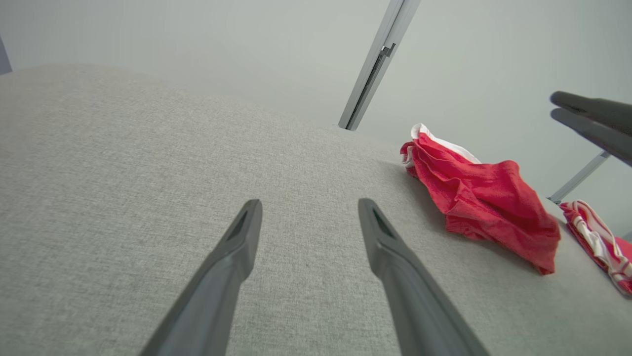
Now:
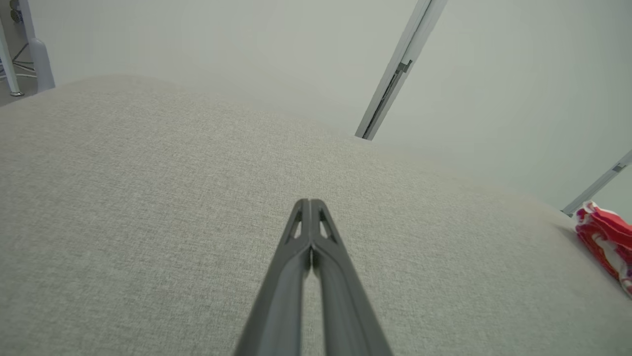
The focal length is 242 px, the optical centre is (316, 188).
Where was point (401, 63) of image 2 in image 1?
[384, 47]
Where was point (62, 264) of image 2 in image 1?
out of view
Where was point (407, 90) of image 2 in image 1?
[391, 76]
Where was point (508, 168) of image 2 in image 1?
[495, 156]
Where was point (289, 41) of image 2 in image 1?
[263, 24]
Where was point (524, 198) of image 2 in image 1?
hidden
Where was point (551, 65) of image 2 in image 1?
[539, 48]
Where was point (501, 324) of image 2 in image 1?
[479, 337]
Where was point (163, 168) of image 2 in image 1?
[86, 168]
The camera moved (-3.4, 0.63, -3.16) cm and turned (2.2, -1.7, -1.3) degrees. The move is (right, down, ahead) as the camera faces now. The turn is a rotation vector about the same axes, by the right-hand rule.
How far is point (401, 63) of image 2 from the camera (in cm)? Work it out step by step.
In image 1: (384, 47)
Lens distortion: small
Without the rotation = (384, 47) rotated by (-2.2, 1.7, 1.3) degrees = (393, 60)
Shift in x = 393 - 401 = -8 px, too small to triangulate
Depth ~ 70.8 cm
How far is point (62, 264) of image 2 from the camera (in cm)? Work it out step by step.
In image 1: out of view, so can't triangulate
Depth ~ 13.6 cm
